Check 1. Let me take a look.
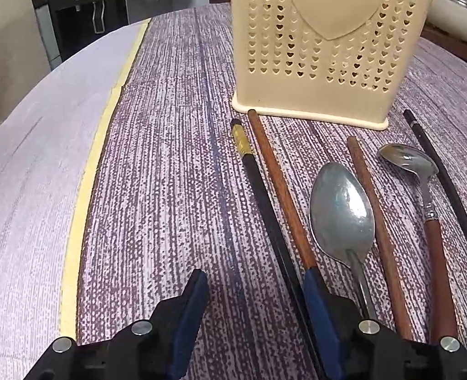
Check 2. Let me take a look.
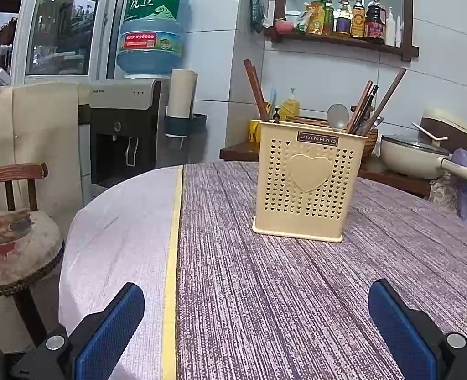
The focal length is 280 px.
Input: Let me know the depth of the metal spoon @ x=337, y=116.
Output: about 38.5 centimeters
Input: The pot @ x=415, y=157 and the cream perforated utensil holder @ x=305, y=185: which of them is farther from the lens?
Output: the pot
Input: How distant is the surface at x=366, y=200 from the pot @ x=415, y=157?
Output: about 41.9 centimeters
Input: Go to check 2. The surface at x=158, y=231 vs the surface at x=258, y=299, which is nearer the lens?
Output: the surface at x=258, y=299
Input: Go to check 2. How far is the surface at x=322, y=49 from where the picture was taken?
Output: about 123.1 centimeters
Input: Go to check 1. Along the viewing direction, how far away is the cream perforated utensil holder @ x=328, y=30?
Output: about 15.3 centimeters
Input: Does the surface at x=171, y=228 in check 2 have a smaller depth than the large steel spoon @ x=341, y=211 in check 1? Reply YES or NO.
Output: NO
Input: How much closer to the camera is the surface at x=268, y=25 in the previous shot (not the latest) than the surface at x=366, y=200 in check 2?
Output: 41.0 centimeters
